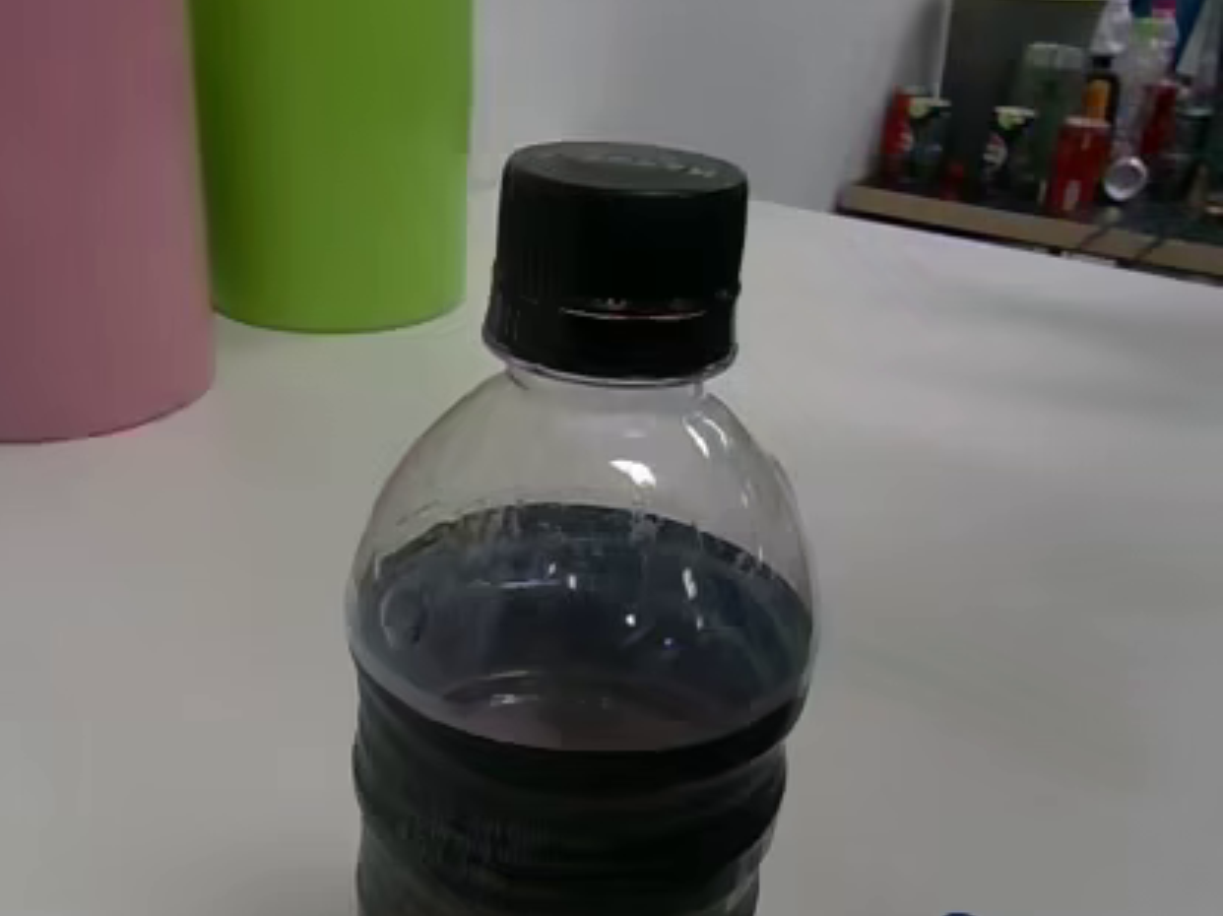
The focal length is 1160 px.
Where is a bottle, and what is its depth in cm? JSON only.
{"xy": [580, 716], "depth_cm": 14.7}
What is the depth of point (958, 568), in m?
0.428
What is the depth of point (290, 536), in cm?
43.7
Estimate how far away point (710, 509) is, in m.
0.148
